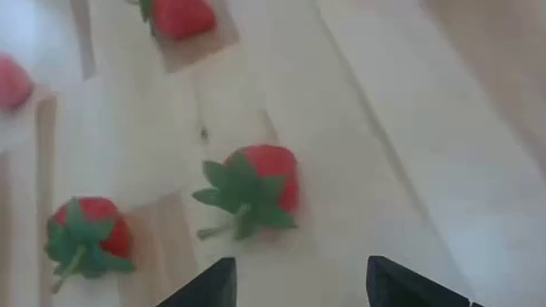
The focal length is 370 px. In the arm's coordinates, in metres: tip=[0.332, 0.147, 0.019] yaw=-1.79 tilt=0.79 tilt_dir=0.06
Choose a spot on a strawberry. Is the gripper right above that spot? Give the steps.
Strawberry: pixel (88, 231)
Going straight down, the gripper lands at: (321, 290)
Error right in the image ≈ -0.089 m
Error up in the image ≈ 0.023 m
Image right, in the arm's axes = (cos(yaw), sin(yaw)) = (cos(-1.79), sin(-1.79)) = (-0.217, -0.976)
Image up, in the arm's axes = (-sin(yaw), cos(yaw)) = (0.976, -0.217)
Move = error right * image right + error up * image up = -0.089 * (-0.217, -0.976) + 0.023 * (0.976, -0.217) = (0.042, 0.082) m
New position = tip + move = (0.332, 0.147) + (0.042, 0.082) = (0.374, 0.229) m
Length of the move = sqrt(0.042^2 + 0.082^2) = 0.092 m
Lined up (within 0.02 m)? 0.092 >= 0.02, so no
